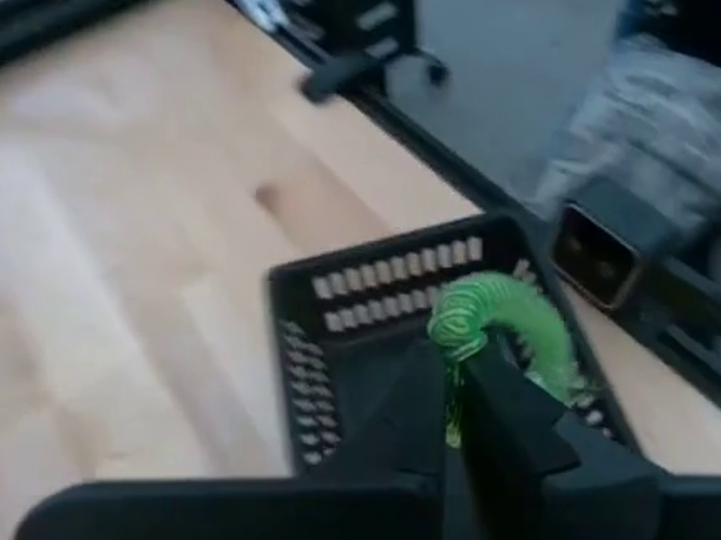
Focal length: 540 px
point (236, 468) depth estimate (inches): 9.4
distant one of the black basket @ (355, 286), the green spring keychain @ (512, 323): black basket
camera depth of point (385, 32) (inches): 24.1
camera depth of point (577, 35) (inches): 64.7
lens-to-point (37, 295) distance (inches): 12.1
